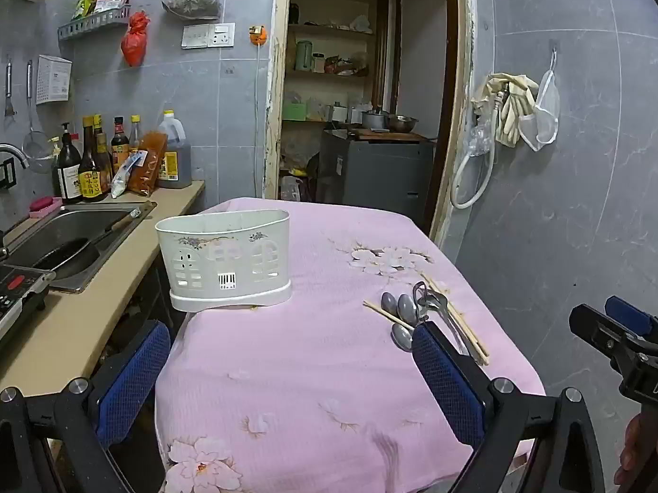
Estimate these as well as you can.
Operator: How far apart are the pink floral tablecloth at pixel (296, 361) and the sink at pixel (52, 232) in real space, point to point?
Robot: 77.2 centimetres
Operator: I'd like to know the width of the white utensil holder at pixel (224, 259).
Robot: 17.5 centimetres
Operator: Which is closer: the pink floral tablecloth at pixel (296, 361), the open doorway at pixel (367, 99)?
Robot: the pink floral tablecloth
Operator: camera to the white utensil holder at pixel (224, 259) distance pls
Robot: 37.7 centimetres
